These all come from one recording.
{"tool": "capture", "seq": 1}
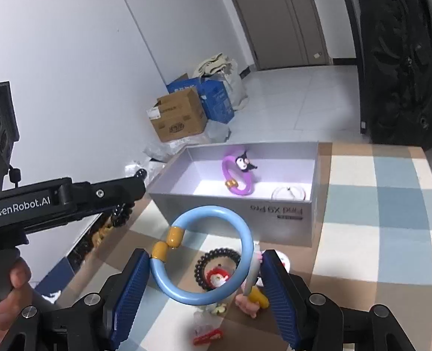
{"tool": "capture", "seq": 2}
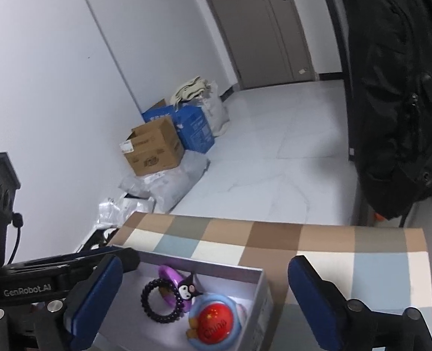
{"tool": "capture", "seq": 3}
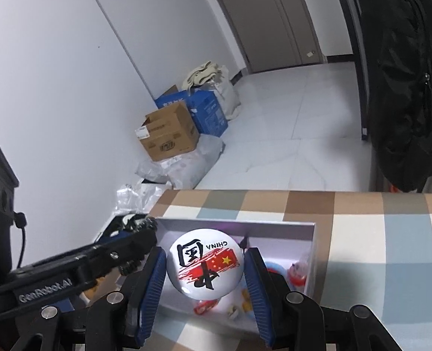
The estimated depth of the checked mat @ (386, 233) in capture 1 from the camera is 6.9 inches.
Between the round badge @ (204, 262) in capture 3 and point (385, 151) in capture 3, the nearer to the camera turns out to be the round badge @ (204, 262) in capture 3.
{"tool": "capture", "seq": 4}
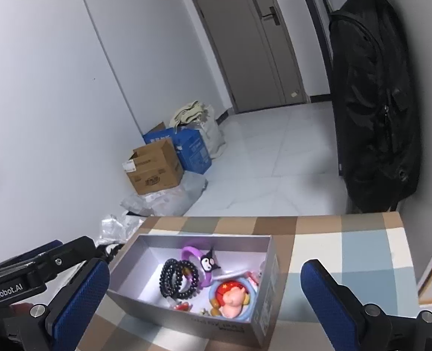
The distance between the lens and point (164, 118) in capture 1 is 46.1 inches.
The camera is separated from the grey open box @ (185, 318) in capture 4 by 6.8 inches.
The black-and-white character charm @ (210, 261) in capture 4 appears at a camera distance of 9.5 inches.
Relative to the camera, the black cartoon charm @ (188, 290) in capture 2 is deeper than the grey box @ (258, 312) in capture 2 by 1.7 inches.
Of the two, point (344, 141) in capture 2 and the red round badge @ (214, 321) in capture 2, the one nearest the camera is the red round badge @ (214, 321) in capture 2.
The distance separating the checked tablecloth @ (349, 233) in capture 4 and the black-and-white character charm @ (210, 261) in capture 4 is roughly 6.9 inches.
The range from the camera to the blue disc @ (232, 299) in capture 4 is 8.0 inches.
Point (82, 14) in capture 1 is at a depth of 31.7 inches.
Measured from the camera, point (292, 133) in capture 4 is 64.3 inches away.
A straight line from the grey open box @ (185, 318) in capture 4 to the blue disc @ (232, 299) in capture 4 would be 2.2 inches long.
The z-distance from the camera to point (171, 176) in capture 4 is 45.8 inches.
